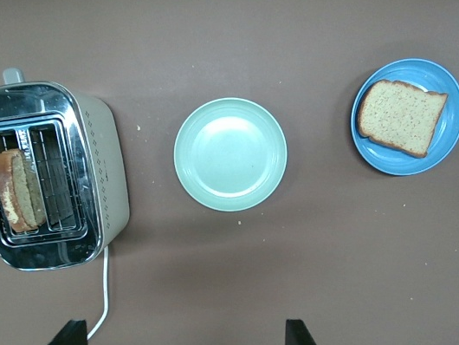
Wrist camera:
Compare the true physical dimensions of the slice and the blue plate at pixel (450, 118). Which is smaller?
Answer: slice
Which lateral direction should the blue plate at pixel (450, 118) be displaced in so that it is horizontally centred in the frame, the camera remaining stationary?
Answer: left
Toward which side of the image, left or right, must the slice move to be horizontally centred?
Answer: left
